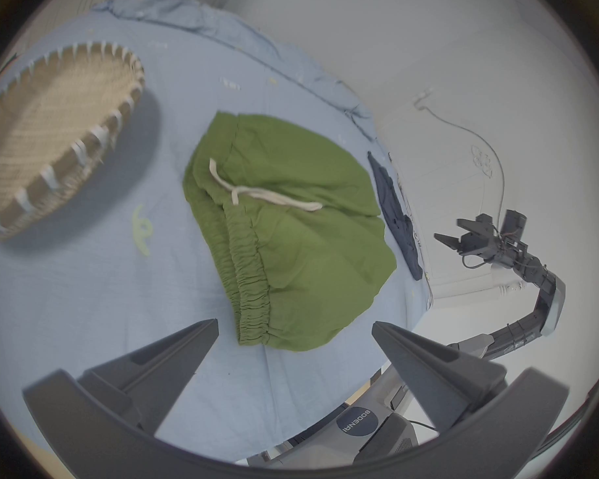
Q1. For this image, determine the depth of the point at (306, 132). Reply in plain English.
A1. From the lens, the point at (306, 132) is about 23.5 centimeters away.

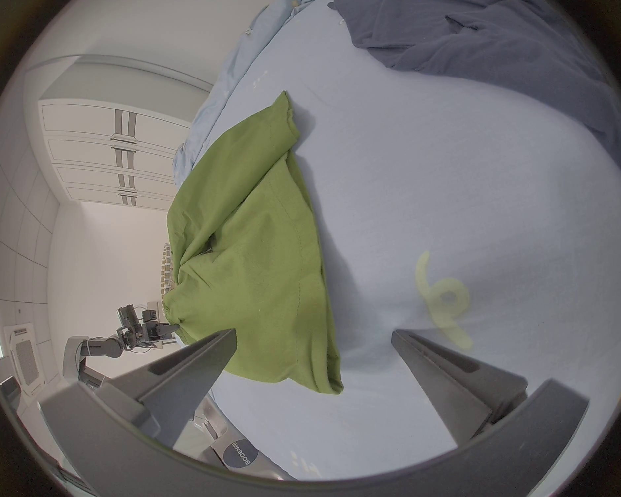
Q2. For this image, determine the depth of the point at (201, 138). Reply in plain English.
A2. From the lens, the point at (201, 138) is about 57.8 centimeters away.

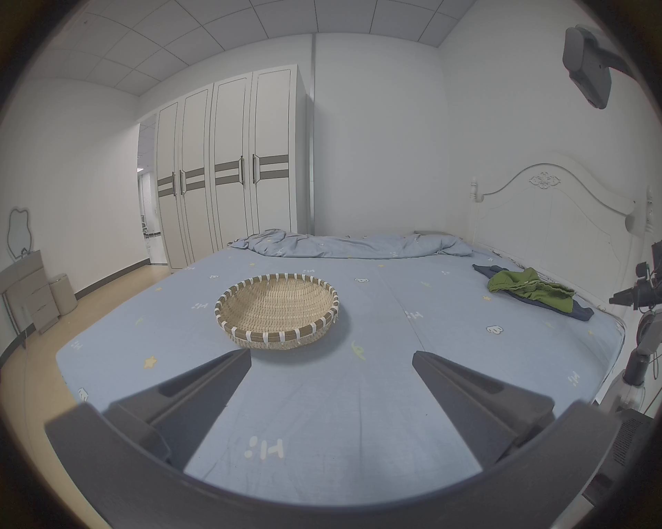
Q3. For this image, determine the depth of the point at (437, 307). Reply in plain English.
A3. From the lens, the point at (437, 307) is about 47.0 centimeters away.

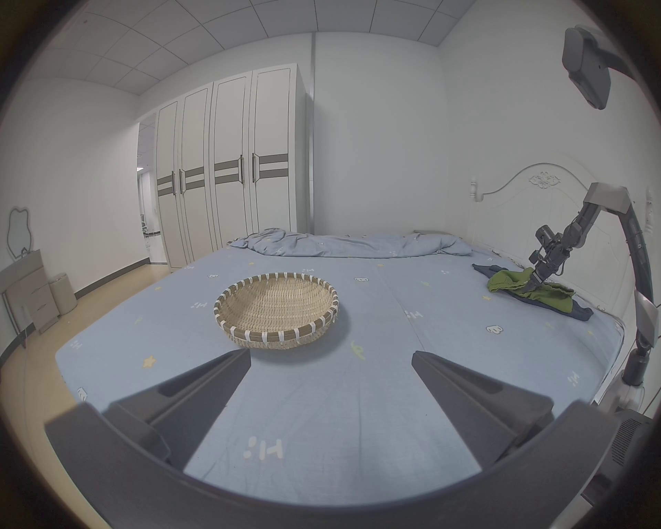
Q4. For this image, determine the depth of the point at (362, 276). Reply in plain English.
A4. From the lens, the point at (362, 276) is about 68.7 centimeters away.

